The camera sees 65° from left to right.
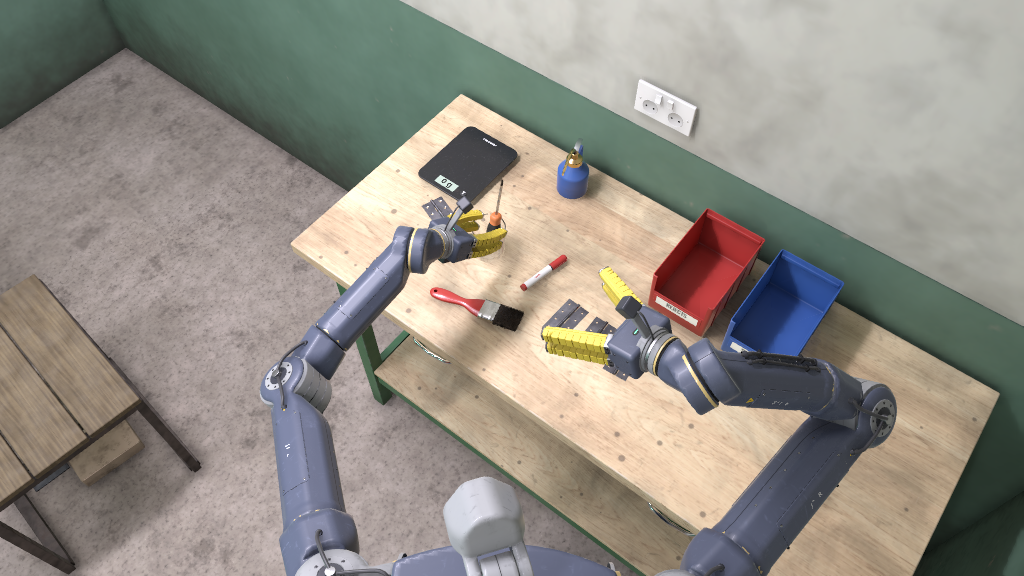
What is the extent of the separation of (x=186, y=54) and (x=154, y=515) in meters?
1.847

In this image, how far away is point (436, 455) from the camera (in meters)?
2.603

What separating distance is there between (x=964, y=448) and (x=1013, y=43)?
838 millimetres

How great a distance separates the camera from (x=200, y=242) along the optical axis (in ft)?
10.079

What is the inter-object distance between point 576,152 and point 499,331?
471 millimetres

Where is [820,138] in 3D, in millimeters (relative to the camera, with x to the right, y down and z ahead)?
(606, -294, 1589)

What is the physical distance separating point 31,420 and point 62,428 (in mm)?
90

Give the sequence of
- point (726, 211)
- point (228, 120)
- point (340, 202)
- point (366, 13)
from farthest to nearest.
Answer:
point (228, 120) → point (366, 13) → point (340, 202) → point (726, 211)

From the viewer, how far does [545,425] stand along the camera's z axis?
1.707 meters

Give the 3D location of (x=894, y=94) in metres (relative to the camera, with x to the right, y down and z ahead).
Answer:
(0.673, -0.341, 1.423)

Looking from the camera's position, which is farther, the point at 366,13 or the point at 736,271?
the point at 366,13

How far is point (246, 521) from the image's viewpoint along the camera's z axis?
2486 mm

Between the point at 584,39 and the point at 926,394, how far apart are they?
1.071 m

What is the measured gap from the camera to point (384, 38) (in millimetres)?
2306

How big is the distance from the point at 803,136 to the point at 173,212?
8.027 feet

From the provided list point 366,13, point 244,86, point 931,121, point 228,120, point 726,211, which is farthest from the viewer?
point 228,120

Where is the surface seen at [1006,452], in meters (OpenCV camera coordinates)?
(1.137, 0.378, 1.860)

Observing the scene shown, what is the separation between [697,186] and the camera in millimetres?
1903

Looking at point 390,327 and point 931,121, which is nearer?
point 931,121

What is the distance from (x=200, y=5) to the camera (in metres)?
2.904

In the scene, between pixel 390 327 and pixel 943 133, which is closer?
pixel 943 133

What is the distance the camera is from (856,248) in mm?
1722

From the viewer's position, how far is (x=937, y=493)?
161.0 centimetres
